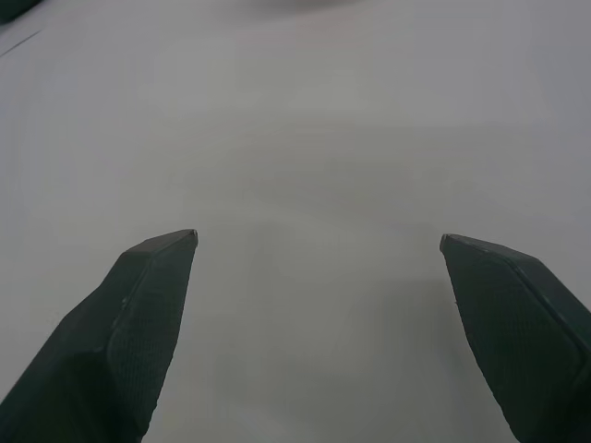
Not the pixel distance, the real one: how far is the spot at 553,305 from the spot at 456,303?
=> 0.028 m
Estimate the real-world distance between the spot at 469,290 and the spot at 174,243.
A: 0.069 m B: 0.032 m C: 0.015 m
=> A
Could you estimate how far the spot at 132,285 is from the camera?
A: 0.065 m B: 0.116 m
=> A
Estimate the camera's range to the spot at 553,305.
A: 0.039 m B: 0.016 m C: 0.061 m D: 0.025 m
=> C
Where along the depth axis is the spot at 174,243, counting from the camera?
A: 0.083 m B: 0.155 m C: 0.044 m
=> A
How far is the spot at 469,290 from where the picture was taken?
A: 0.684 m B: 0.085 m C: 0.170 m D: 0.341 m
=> B
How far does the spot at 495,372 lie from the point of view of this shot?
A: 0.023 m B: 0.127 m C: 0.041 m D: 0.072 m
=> D
